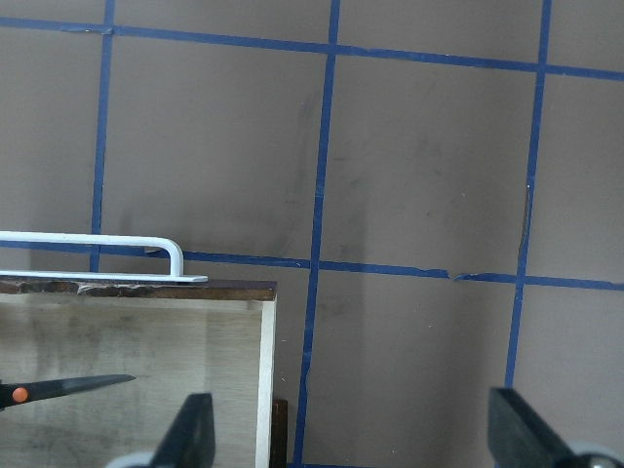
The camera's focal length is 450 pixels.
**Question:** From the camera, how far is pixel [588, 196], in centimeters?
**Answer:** About 51.6 centimeters

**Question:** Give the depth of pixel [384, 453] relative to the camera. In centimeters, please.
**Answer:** About 52.4 centimeters

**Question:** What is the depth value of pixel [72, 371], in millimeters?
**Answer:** About 371 millimeters

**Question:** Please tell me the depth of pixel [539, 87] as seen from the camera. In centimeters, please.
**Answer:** About 50.7 centimeters

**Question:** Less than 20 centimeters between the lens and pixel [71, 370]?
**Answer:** No

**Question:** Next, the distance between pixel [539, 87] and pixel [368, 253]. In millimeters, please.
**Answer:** About 270 millimeters

